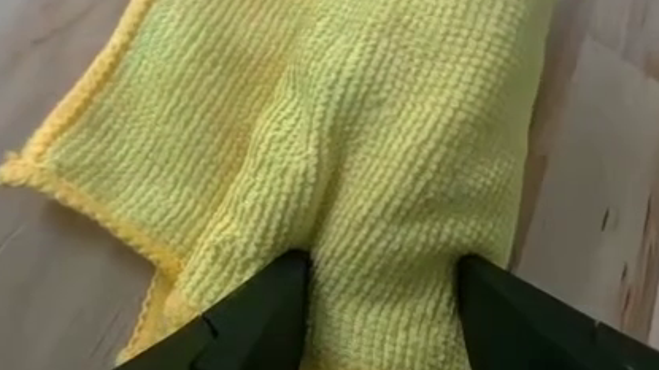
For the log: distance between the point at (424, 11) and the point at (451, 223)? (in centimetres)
4.4 cm
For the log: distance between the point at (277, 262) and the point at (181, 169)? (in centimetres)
2.7 cm
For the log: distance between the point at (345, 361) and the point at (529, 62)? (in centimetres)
7.4 cm
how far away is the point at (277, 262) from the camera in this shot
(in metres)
Roughly 0.098 m.
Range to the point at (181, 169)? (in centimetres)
10.3 cm, roughly.
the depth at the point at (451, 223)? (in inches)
The point at (451, 223) sits about 4.1 in away.
